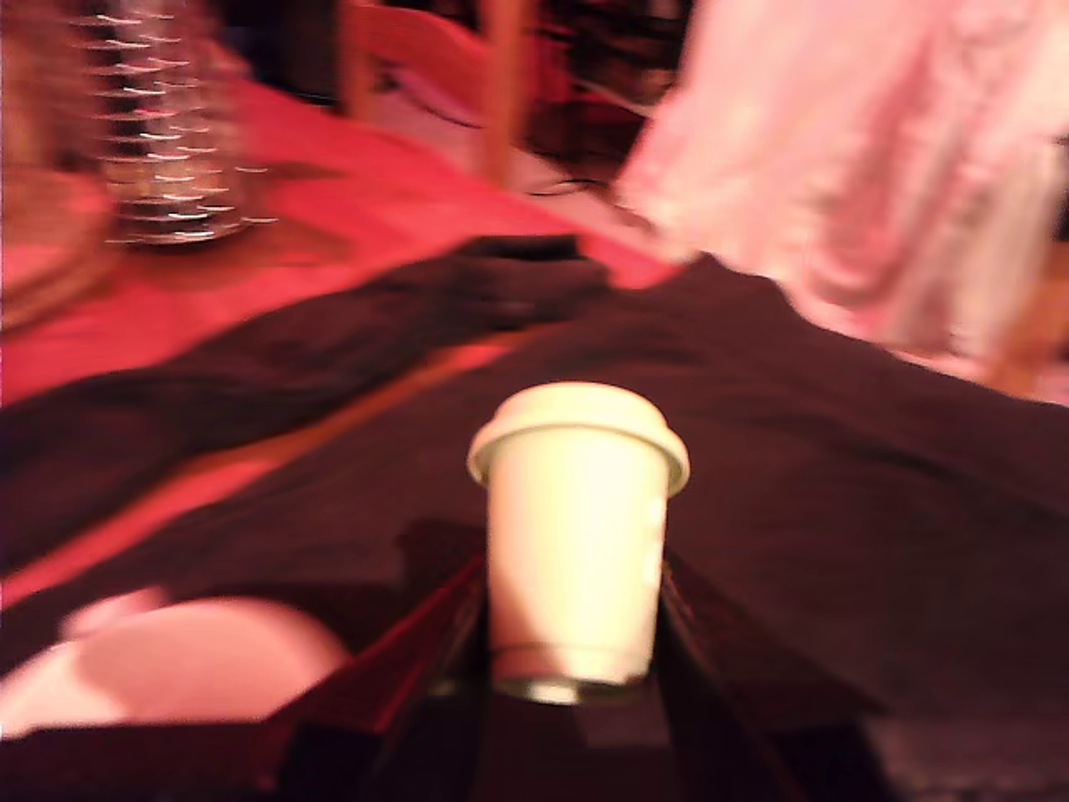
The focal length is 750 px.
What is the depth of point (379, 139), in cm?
61.0
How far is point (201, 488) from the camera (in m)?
0.320
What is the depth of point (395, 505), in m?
0.303
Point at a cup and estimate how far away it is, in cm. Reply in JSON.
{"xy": [580, 463], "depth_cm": 10.4}
